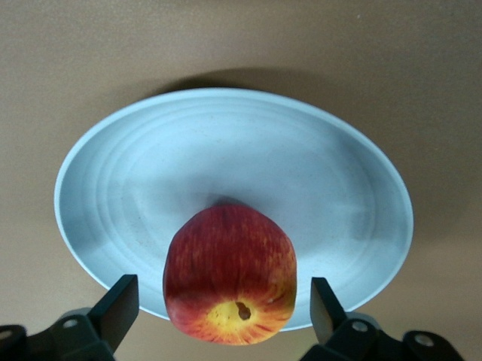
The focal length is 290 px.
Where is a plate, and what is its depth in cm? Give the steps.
Position in the image: (178, 152)
Edge pixels: (55, 188), (412, 225)
Apparent size = sqrt((412 - 55)^2 + (225 - 188)^2) = 359 px
Actual size: about 18.0 cm
Depth = focal length * actual size / apparent size = 290 * 18.0 / 359 = 14.5 cm
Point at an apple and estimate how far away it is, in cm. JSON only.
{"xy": [230, 278], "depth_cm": 12.7}
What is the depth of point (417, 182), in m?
0.163
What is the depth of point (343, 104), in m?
0.138
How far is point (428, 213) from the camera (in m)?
0.177
